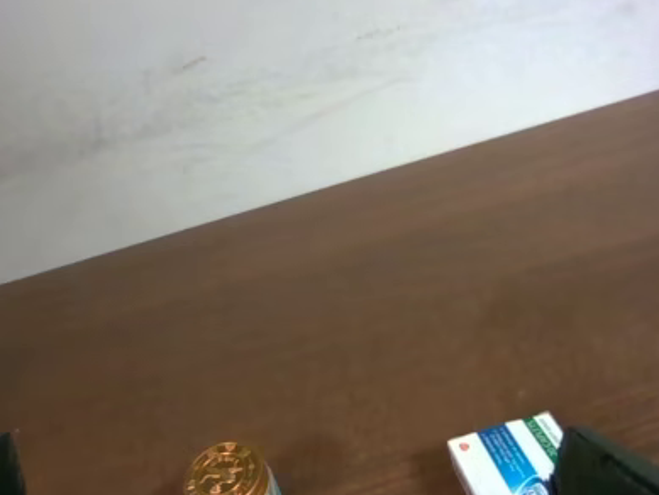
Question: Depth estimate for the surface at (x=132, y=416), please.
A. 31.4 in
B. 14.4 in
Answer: B.

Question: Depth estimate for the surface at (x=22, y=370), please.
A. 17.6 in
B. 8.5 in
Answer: A.

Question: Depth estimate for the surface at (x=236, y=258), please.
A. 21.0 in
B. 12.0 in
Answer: A.

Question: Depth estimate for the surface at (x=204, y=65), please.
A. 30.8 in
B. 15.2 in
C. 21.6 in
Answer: C.

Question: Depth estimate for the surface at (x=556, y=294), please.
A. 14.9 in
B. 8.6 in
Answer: A.

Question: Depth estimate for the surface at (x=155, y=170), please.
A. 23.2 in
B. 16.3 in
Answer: A.

